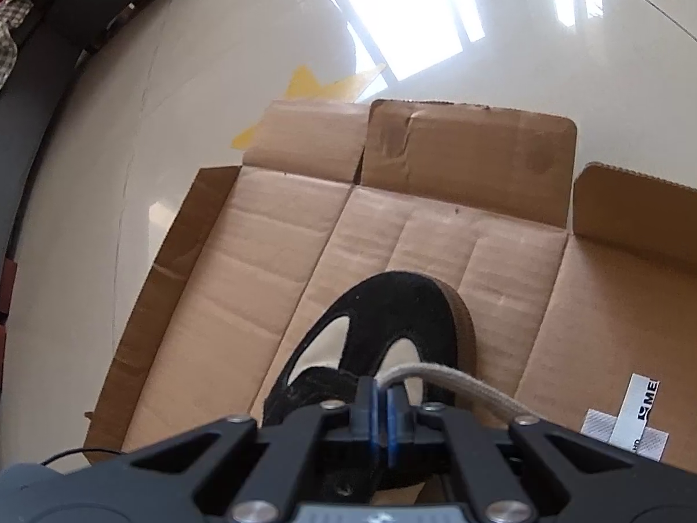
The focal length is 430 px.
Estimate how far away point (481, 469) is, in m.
0.070
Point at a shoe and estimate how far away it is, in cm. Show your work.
Pixel: (394, 319)
Endpoints: (289, 358), (469, 312)
Span in the image = √((469 − 289)² + (358 − 312)²) = 186 px
Physical span ≈ 9.5 cm
Depth = focal length × physical span / span in the image = 430 × 9.5 / 186 = 22.0 cm
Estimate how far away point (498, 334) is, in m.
0.226
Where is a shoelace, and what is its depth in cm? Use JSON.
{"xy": [443, 376], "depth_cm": 14.1}
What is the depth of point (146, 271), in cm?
38.5
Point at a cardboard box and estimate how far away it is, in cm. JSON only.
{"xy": [661, 282], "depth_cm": 19.6}
